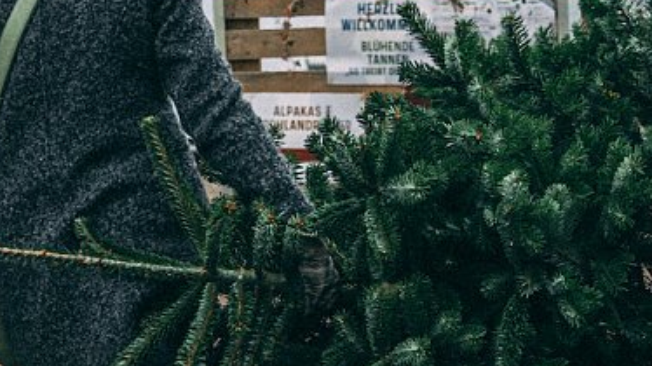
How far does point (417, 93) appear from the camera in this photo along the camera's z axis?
4.10 m

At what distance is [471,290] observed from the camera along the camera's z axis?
3812 mm

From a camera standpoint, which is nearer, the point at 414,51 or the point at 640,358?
the point at 640,358

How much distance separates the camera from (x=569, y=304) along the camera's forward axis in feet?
12.0

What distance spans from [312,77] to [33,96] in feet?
17.9

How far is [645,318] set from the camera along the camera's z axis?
12.5 ft

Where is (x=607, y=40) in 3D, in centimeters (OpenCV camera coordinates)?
(51, -26, 404)

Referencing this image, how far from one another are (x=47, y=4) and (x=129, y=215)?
16.4 inches

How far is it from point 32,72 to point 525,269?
101 cm

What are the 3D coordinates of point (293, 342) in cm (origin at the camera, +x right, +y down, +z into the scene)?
(-5, 27, 388)

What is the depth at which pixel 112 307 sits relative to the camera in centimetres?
403

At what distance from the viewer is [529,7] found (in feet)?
29.7

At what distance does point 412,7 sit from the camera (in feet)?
13.4

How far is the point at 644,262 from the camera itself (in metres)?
3.81

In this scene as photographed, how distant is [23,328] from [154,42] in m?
0.58

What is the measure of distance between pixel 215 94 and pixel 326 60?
5.45 metres

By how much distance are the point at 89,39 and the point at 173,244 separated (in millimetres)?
400

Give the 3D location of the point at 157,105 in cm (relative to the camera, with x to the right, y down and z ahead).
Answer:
(-31, -14, 417)

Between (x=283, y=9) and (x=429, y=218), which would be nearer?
(x=429, y=218)

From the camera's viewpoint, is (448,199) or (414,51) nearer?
(448,199)

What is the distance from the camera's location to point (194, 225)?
382 centimetres
